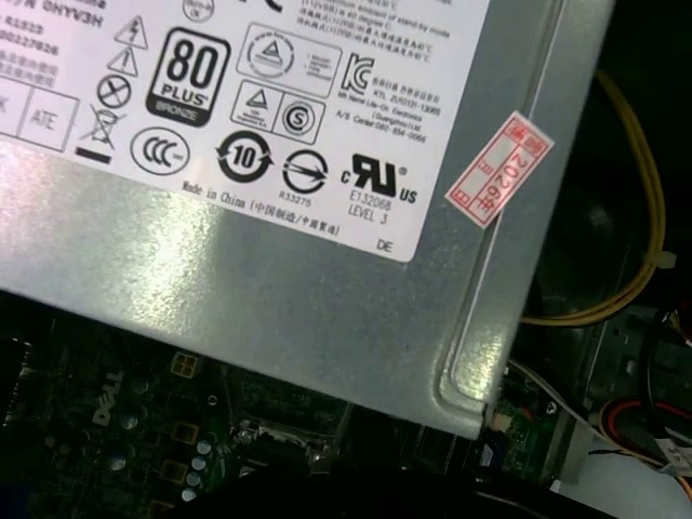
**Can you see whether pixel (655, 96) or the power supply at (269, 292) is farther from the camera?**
Pixel (655, 96).

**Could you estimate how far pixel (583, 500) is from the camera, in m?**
0.210 m.

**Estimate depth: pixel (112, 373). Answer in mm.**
197 mm.

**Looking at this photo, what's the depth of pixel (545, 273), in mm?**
211 mm.

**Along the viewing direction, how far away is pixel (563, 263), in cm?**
21.1 cm.

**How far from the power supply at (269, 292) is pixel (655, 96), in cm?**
14.6 cm.

